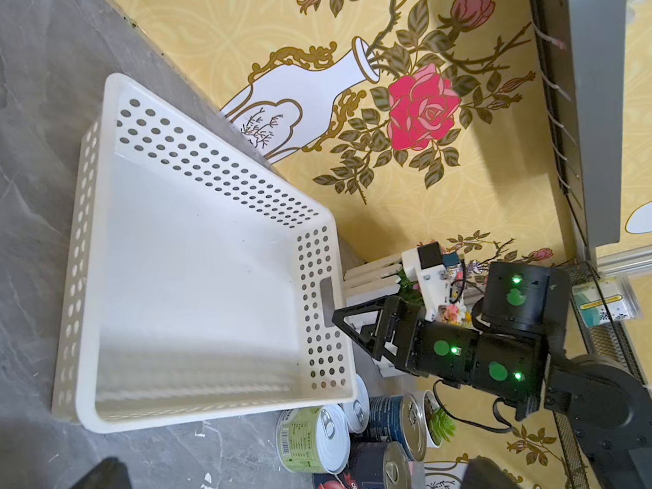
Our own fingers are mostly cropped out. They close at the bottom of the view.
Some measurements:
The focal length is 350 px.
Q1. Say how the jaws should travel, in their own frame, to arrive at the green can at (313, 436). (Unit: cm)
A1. The gripper should go 2.8 centimetres to the right, 25.4 centimetres down and 22.9 centimetres forward.

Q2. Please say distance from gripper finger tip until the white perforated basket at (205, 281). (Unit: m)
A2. About 0.331 metres straight-line.

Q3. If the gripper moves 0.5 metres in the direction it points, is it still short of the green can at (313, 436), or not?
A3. No

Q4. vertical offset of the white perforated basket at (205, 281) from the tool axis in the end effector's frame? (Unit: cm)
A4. Go 9.7 centimetres down.

